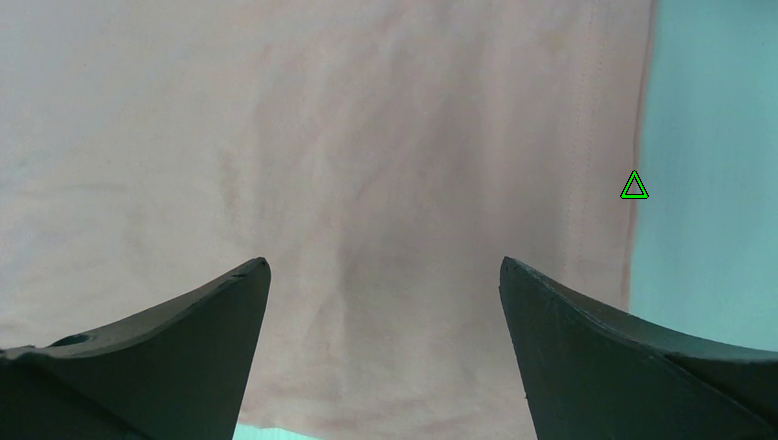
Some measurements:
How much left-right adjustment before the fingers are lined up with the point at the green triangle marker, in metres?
right 0.112
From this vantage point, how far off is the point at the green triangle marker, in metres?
0.177
